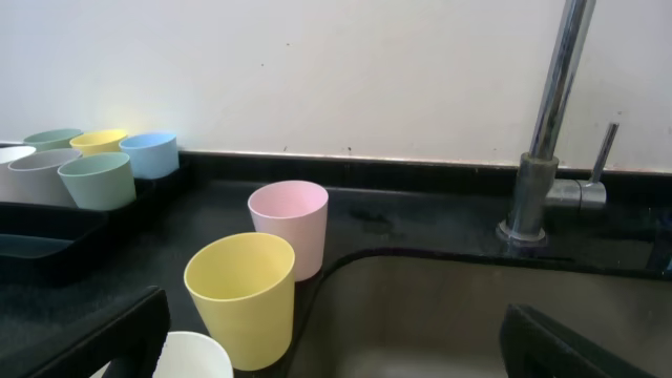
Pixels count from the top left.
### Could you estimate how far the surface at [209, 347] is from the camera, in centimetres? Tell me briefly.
Approximately 17.9cm.

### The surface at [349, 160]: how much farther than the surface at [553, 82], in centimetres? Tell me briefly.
The surface at [349, 160] is 17.4cm farther back.

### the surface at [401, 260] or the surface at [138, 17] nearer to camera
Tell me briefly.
That's the surface at [401, 260].

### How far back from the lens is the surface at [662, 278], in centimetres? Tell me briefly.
Roughly 34.3cm.

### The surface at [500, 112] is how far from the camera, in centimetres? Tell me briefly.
45.3cm.

